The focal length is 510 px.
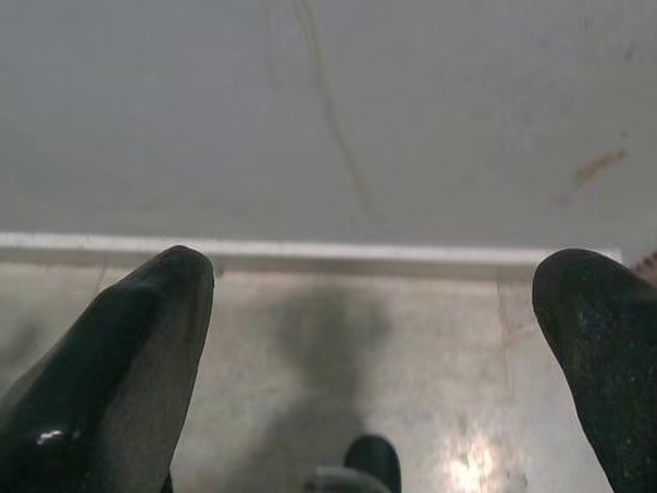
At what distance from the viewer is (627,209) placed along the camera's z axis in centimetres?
45.7

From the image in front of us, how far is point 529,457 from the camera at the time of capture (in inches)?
24.38

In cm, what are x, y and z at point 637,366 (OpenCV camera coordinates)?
(4.2, 1.6, 6.8)

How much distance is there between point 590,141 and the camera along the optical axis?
1.195 feet

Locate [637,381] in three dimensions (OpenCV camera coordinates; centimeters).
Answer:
(4.2, 1.8, 6.8)

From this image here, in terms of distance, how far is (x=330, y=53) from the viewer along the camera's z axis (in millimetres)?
298

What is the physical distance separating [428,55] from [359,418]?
0.487m

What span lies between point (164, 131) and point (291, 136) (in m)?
0.096

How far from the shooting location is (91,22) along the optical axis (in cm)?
28.6

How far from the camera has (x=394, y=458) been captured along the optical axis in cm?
62.5

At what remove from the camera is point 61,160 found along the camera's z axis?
44.6 centimetres

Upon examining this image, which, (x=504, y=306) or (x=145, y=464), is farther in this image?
(x=504, y=306)

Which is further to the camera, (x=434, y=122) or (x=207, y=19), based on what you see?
(x=434, y=122)

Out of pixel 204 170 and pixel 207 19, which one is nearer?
pixel 207 19

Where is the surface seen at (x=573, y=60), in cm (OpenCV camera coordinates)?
(14.1, -10.7, 29.1)

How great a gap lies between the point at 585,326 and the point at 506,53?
24.9cm

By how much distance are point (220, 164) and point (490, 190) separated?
23.2 centimetres

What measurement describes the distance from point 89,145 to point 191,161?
0.080 metres

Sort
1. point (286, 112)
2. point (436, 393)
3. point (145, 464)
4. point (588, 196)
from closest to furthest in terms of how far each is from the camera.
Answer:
point (145, 464) < point (286, 112) < point (588, 196) < point (436, 393)

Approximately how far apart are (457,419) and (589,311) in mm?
608

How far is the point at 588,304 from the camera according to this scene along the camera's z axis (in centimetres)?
8.0

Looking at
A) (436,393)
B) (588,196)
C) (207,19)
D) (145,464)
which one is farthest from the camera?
(436,393)

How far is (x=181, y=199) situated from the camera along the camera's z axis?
50.5 centimetres
